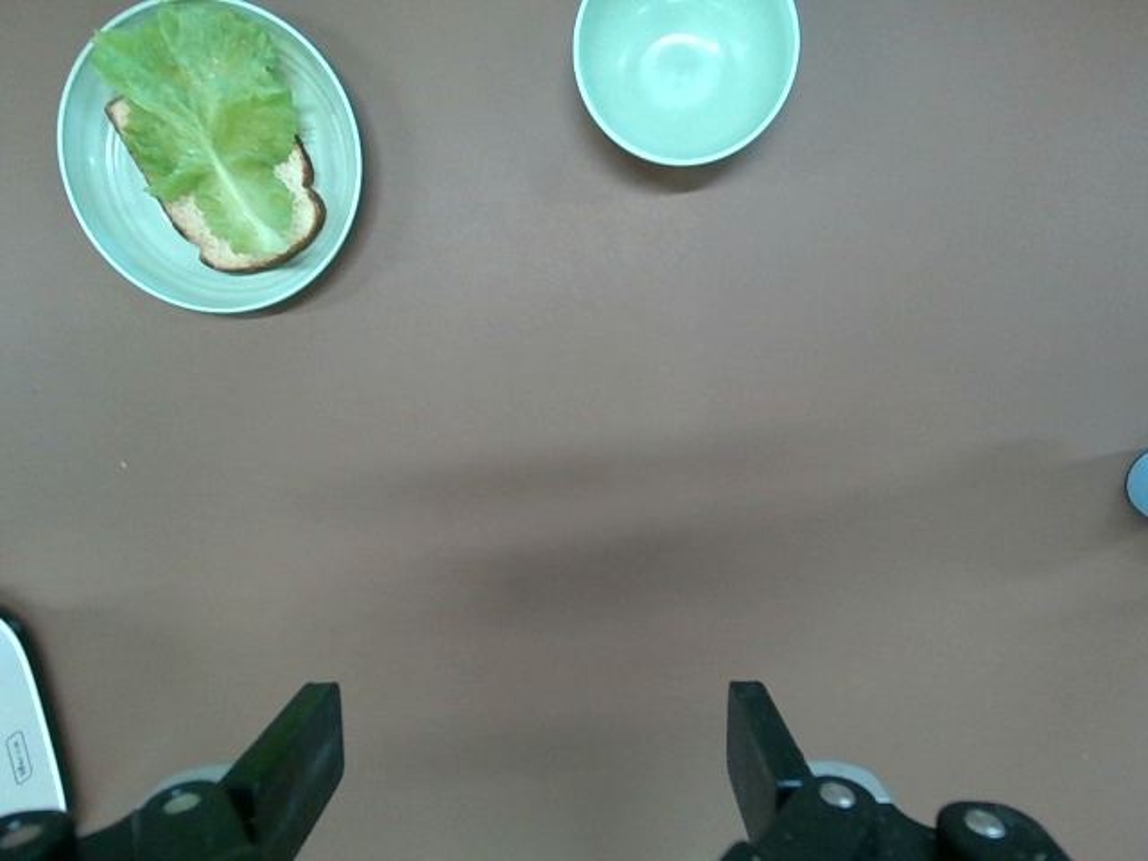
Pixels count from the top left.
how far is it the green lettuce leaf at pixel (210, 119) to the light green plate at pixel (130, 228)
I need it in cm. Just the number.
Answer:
10.0
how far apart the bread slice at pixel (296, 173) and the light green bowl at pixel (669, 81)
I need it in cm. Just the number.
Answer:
25.4
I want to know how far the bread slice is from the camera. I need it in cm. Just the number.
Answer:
45.9
